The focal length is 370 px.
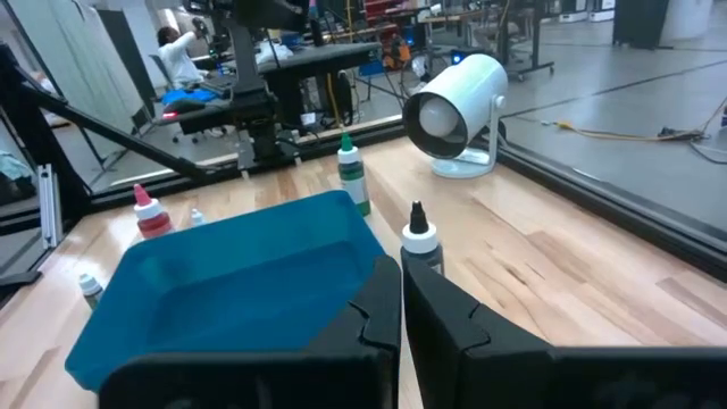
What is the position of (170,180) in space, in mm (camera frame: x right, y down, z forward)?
(-394, -53, 749)

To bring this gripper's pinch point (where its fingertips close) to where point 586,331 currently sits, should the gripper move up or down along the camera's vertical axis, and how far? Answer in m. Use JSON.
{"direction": "down", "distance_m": 0.084}

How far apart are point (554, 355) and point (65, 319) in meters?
0.542

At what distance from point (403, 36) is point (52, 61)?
11.615 feet

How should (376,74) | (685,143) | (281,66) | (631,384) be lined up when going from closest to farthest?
(631,384) < (281,66) < (685,143) < (376,74)

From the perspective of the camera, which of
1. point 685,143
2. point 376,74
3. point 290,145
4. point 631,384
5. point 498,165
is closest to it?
point 631,384

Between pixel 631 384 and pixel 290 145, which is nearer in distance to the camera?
pixel 631 384

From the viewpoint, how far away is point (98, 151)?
140.86 inches

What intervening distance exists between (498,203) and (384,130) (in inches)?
15.20

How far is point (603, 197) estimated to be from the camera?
1.461ft

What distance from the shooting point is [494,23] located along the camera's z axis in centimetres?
434.2

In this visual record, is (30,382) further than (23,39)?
No

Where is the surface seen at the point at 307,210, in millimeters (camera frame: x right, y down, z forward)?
(-69, 5, 450)

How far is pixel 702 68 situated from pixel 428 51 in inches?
109.00

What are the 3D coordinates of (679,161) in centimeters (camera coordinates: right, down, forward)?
(195.6, -27.5, 226.0)

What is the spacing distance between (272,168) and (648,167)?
246.8 cm

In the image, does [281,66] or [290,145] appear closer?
[290,145]

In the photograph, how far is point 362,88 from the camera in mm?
4520

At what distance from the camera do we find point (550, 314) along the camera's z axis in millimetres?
321

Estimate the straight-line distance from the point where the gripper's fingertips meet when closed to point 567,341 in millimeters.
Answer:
257

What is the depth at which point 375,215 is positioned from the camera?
0.524 meters

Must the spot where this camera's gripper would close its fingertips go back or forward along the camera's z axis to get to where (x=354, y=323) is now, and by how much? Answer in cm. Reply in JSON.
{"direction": "back", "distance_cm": 4.3}

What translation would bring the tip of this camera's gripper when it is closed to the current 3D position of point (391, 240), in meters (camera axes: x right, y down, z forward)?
(0.023, 0.024, 0.352)

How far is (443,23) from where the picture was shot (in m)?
4.288

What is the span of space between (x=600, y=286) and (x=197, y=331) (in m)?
0.393

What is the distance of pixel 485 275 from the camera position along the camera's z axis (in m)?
0.378

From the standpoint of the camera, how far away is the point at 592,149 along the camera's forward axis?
8.565 feet
